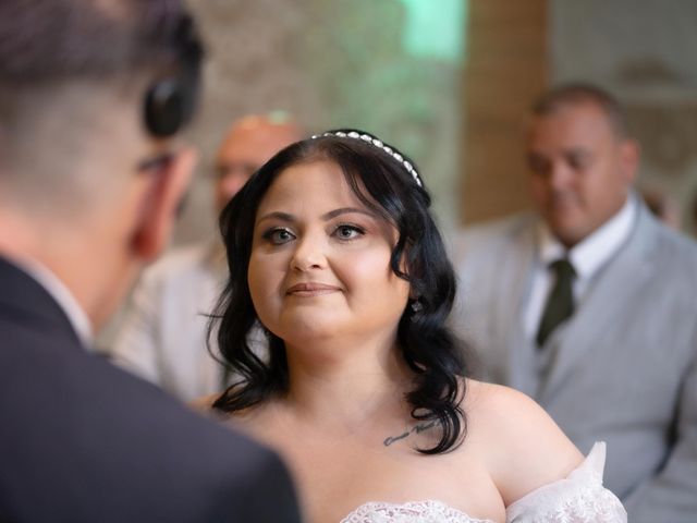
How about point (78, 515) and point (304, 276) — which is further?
point (304, 276)

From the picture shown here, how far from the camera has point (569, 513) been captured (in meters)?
1.71

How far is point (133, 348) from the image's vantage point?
381 cm

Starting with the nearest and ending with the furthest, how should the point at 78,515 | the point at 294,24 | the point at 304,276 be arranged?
the point at 78,515
the point at 304,276
the point at 294,24

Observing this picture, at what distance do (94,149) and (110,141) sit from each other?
20mm

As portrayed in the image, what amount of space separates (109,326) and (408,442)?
11.2ft

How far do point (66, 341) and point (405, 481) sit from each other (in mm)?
869

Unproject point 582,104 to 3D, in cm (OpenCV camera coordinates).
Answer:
(79, -53, 368)

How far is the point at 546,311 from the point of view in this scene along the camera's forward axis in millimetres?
3365

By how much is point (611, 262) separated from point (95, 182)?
2.59 meters

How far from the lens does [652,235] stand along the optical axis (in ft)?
11.1

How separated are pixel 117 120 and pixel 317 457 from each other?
36.7 inches

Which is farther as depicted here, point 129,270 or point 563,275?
point 563,275

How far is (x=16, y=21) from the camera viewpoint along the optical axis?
3.13ft

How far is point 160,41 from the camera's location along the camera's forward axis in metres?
1.01

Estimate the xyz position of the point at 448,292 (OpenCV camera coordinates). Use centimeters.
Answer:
(18, 6, 199)

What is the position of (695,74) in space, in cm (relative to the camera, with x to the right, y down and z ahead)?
(179, -97, 564)

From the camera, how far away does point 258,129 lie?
3.98 meters

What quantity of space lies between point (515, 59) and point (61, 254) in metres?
5.11

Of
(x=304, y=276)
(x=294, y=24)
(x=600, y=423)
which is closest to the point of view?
(x=304, y=276)

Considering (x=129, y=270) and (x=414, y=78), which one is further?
(x=414, y=78)

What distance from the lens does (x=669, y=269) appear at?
3229mm

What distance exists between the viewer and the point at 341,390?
1.85 meters
